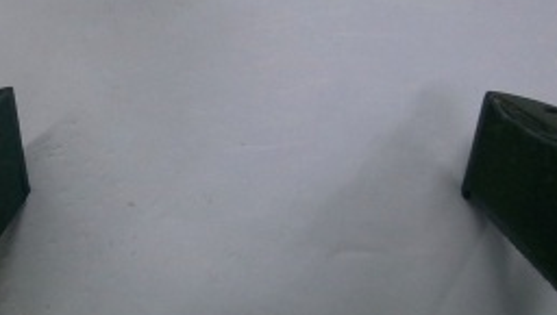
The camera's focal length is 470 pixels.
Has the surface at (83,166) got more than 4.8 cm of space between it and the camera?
yes
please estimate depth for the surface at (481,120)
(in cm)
I'd say 8.7 cm.
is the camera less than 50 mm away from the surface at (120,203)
no
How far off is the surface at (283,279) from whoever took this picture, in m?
It's about 0.093 m away.
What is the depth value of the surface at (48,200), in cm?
Roughly 9.1 cm from the viewpoint.
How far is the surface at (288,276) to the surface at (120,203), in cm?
I get 3.6 cm.
